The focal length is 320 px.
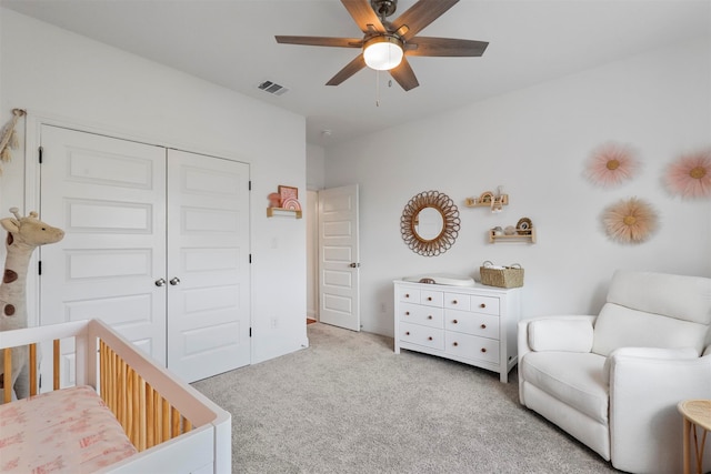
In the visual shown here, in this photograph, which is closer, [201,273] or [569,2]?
[569,2]

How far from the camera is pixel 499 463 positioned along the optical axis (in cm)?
168

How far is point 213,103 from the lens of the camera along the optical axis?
2.85 m

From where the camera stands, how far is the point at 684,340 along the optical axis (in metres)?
1.84

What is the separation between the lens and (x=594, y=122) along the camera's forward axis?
8.52 feet

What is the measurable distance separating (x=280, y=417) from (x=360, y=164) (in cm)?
308

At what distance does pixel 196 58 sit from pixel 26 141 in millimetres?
1215

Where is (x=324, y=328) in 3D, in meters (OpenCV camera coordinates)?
(-0.41, 1.23, 4.35)

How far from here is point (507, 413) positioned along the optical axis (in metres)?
2.17

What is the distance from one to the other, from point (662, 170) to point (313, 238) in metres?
3.90

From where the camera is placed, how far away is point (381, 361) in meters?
3.12

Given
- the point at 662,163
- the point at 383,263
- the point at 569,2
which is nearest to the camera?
the point at 569,2

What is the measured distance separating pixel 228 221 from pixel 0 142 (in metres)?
1.45

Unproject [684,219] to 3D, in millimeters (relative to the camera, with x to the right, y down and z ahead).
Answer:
(2304, -124, 2248)

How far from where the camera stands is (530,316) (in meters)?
2.93

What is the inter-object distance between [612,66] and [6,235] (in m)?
4.32

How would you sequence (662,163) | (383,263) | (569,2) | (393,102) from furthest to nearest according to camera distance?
1. (383,263)
2. (393,102)
3. (662,163)
4. (569,2)

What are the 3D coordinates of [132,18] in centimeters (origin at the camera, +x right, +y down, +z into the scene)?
(-140, -137, 201)

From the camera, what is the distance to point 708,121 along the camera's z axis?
217 cm

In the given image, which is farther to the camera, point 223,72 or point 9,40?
point 223,72

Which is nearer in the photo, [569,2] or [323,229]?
[569,2]

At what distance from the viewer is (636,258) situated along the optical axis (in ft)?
7.99

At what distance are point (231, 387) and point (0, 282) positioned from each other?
1596 millimetres
